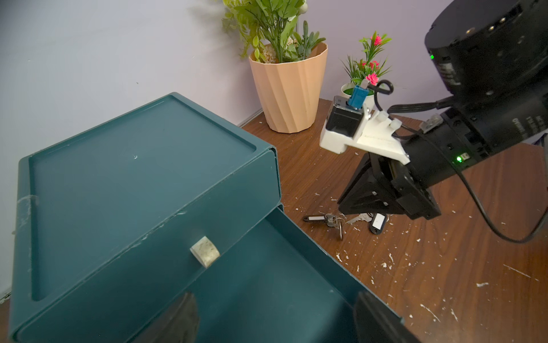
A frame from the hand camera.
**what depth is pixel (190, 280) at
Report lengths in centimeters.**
Depth: 16.7 centimetres.

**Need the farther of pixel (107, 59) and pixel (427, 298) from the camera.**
Pixel (107, 59) is further away.

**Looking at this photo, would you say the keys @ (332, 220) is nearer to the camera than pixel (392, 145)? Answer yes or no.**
No.

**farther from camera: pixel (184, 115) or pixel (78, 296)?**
My answer is pixel (184, 115).

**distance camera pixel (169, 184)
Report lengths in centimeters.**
15.5 centimetres or so.

